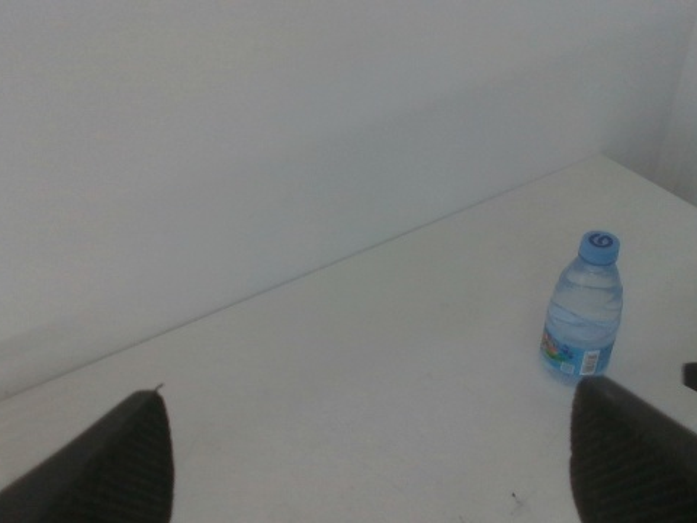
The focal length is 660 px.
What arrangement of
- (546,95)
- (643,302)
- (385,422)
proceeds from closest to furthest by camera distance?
(385,422), (643,302), (546,95)

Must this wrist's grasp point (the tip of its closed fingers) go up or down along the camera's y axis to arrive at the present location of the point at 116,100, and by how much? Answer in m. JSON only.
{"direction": "up", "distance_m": 0.169}

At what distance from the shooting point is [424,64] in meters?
0.71

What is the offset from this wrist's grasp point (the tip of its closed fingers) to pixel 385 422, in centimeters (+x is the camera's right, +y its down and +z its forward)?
(3.0, 12.0, 49.9)

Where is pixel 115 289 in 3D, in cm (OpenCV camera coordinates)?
(-24.1, 2.9, 68.5)

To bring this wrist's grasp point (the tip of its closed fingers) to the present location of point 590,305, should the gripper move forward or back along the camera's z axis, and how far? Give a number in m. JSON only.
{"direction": "forward", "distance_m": 0.444}

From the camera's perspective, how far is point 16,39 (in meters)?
0.50

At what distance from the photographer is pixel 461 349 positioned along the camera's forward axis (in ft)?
2.22

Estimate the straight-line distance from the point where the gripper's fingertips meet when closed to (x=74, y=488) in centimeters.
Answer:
5.2

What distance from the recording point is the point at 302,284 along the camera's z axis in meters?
0.78

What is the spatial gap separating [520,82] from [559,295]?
335 millimetres

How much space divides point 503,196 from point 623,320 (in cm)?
24.4

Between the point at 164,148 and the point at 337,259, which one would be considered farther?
the point at 337,259

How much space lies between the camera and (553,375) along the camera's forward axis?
0.64 meters

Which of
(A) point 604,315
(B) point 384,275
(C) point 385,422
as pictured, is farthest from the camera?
(B) point 384,275

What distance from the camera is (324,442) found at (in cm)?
60.9

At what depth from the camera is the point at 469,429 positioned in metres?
0.60

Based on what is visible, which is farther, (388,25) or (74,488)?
(388,25)

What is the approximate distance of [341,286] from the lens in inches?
30.12

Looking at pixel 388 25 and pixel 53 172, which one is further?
pixel 388 25

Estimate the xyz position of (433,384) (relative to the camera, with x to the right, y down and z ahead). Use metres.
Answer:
(0.083, 0.121, 0.646)

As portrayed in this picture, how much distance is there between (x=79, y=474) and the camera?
8.8 centimetres

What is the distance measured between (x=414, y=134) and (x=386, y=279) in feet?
0.56

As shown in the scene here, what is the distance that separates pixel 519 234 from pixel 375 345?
0.787 ft

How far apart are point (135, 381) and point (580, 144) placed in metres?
0.67

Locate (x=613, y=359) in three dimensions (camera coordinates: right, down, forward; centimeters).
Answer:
(25.9, 9.6, 64.4)

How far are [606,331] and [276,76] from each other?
1.263 ft
